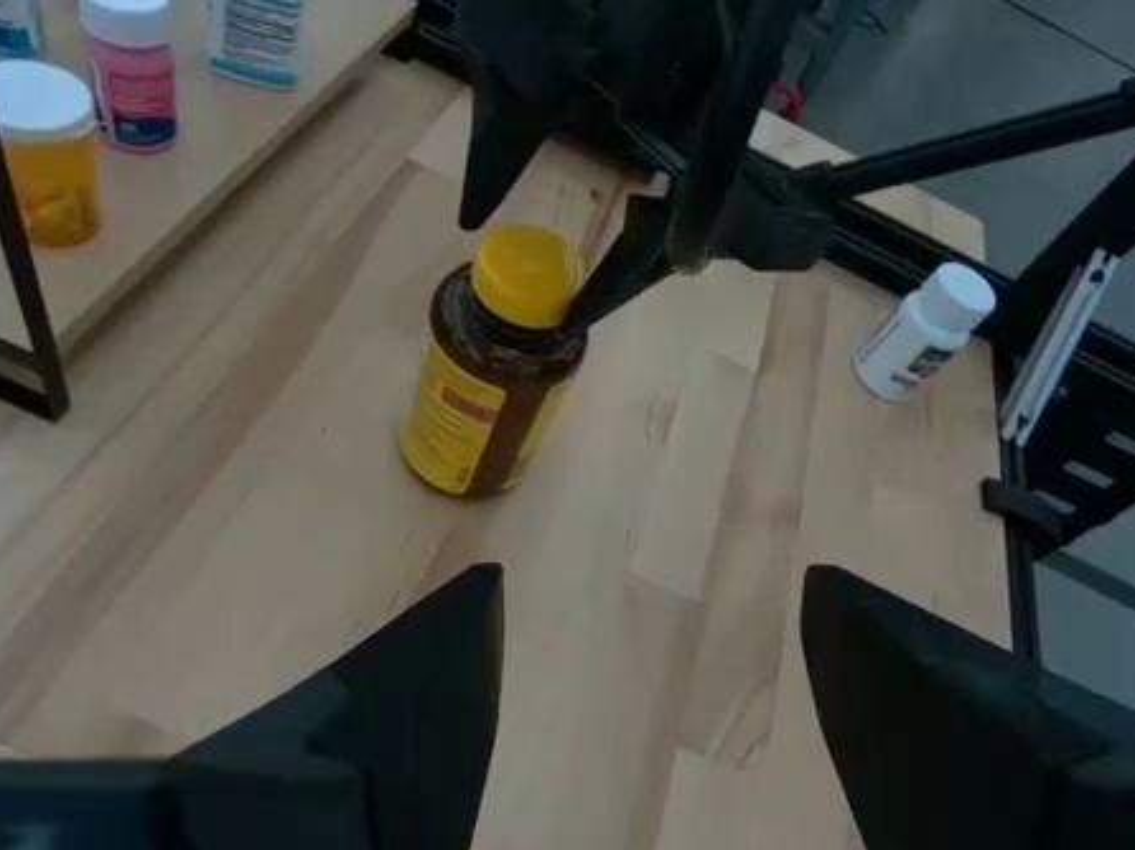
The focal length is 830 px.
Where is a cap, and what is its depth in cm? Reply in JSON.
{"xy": [522, 271], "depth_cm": 33.5}
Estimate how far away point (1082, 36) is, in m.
4.109
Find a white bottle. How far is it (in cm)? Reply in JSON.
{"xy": [919, 339], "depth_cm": 54.9}
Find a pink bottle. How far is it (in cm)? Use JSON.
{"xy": [115, 41], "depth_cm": 37.6}
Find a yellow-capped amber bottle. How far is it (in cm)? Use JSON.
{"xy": [500, 352], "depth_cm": 34.3}
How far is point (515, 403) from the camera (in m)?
0.360
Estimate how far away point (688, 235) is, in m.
0.266
